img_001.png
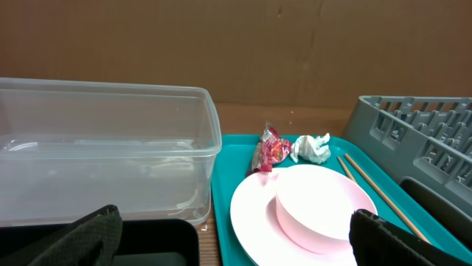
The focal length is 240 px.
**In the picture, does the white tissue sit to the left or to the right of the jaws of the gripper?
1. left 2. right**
2. right

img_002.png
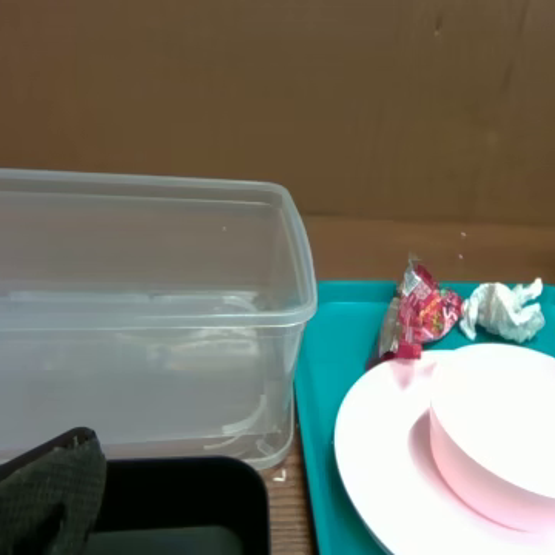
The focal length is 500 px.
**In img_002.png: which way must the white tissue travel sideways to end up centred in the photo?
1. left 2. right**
1. left

